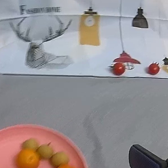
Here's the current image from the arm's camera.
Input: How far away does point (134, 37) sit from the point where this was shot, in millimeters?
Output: Maybe 633 mm.
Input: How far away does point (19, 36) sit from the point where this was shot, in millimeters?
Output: Maybe 590 mm.
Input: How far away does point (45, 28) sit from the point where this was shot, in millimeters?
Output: Maybe 585 mm.
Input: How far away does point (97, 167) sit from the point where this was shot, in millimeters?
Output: Maybe 341 mm.
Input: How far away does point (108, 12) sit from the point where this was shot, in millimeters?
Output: Maybe 612 mm.
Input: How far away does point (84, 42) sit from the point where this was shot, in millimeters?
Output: Maybe 607 mm.
